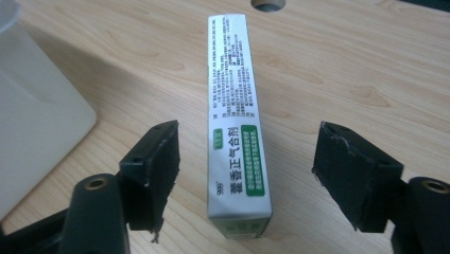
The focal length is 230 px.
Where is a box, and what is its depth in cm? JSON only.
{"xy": [239, 205], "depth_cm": 9.8}
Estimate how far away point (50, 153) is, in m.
0.198
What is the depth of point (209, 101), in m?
0.128
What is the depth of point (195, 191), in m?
0.196
